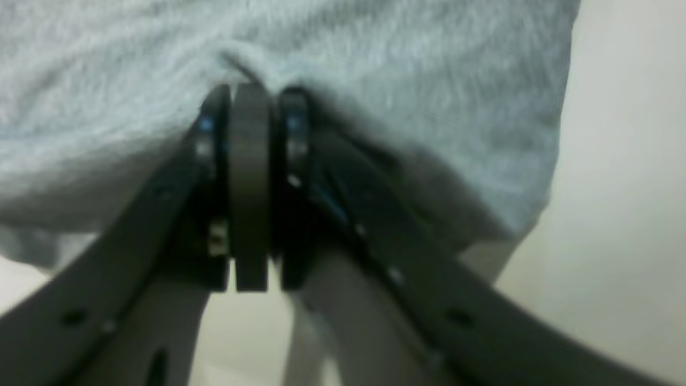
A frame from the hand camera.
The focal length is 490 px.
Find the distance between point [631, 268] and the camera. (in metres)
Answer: About 0.206 m.
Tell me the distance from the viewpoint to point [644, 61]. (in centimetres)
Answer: That's 21.1 cm.
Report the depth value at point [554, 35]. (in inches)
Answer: Its depth is about 7.6 in.
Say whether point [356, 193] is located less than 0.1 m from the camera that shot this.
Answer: Yes.
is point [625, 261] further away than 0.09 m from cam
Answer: Yes.
